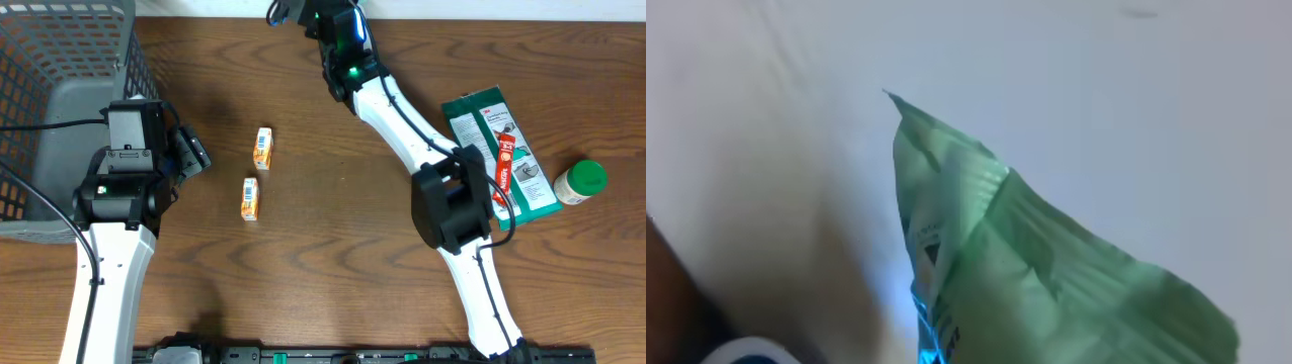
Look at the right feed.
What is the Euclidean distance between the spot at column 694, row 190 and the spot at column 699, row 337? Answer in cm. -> 9.2 centimeters
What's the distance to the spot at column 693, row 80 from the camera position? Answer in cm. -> 23.0 centimeters
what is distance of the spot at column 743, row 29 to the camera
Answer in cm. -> 21.1 centimeters
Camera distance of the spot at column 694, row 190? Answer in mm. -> 257 millimeters
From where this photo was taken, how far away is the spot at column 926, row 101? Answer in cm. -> 19.6 centimeters
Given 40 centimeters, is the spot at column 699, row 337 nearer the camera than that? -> Yes
